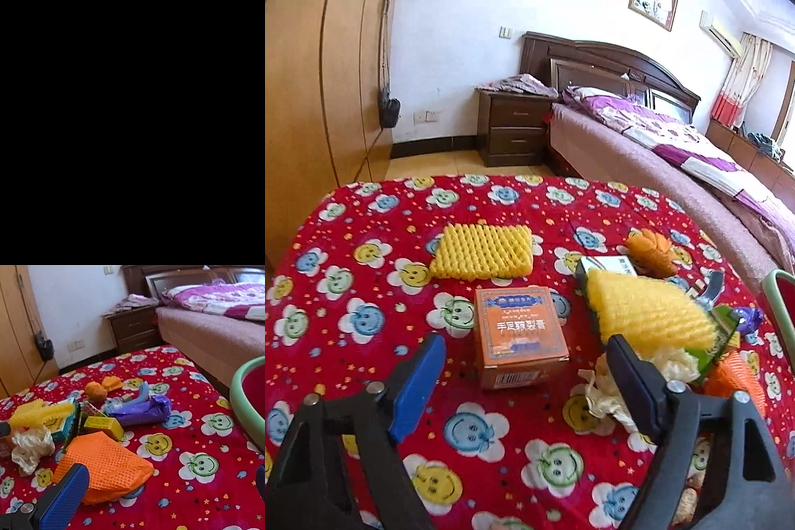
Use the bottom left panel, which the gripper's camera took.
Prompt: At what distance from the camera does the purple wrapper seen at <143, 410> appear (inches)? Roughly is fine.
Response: 9 inches

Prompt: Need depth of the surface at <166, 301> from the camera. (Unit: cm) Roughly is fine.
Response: 166 centimeters

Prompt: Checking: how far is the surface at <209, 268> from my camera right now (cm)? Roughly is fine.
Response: 176 centimeters

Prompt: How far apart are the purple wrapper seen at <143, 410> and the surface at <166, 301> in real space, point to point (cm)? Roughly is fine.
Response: 171 centimeters

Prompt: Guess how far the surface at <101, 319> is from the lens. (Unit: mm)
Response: 1879 millimeters

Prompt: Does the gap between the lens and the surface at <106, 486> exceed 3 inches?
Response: yes

